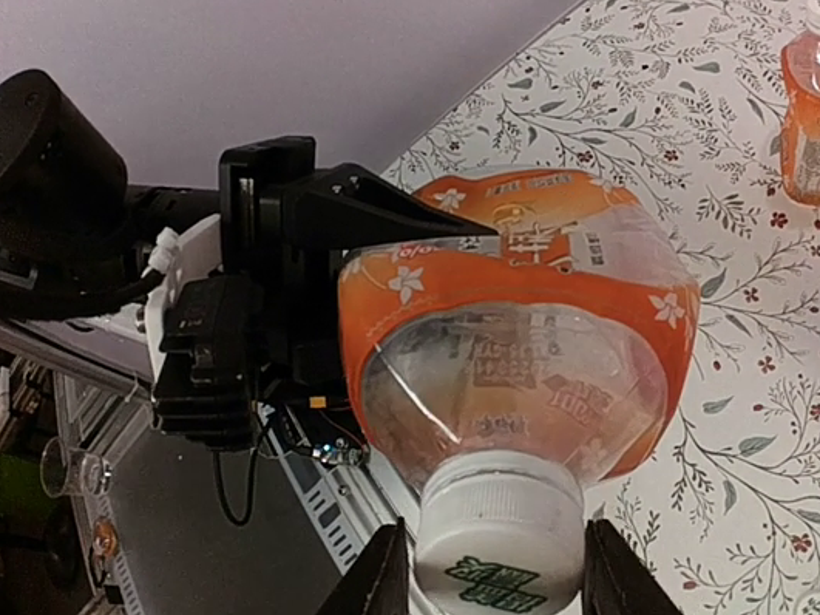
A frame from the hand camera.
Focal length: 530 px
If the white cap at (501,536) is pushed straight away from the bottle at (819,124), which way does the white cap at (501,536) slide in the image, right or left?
left

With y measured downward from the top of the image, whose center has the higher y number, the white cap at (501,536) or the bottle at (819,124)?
the white cap

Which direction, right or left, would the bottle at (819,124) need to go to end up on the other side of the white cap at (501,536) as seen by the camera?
left

